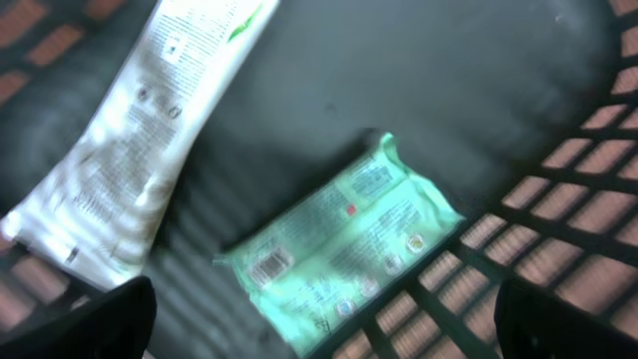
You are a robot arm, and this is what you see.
From the wrist camera view, is the white tube at pixel (85, 220) on the gripper's left side?
A) No
B) Yes
B)
How far sideways must you move the gripper to be aligned with the green packet at pixel (331, 252) in centimeters?
Right by 0.7 centimetres.
How far forward of the tool tip is the green packet at pixel (331, 252), along the tool axis?
A) 8.5 centimetres
B) 16.9 centimetres
A)
